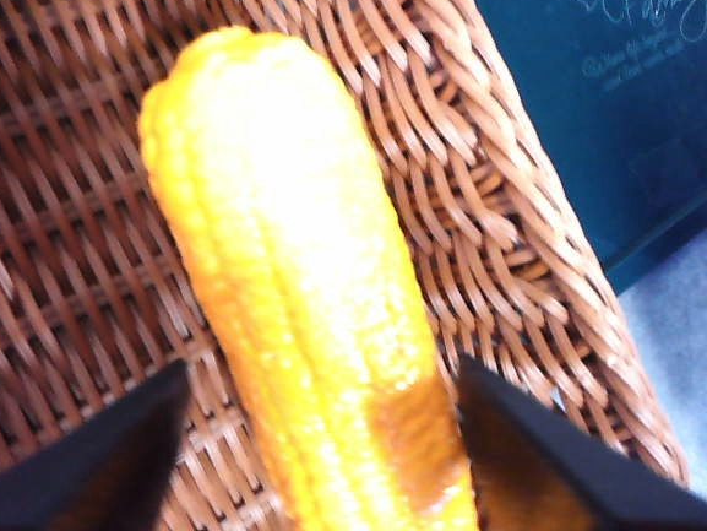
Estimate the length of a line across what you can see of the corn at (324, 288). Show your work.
True size ≈ 4.4 cm
Edges: (216, 333), (410, 254)
Apparent size = sqrt((410 - 216)^2 + (333 - 254)^2) = 209 px
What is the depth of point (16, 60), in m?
0.132
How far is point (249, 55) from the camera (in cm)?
10.3
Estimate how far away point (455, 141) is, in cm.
12.2
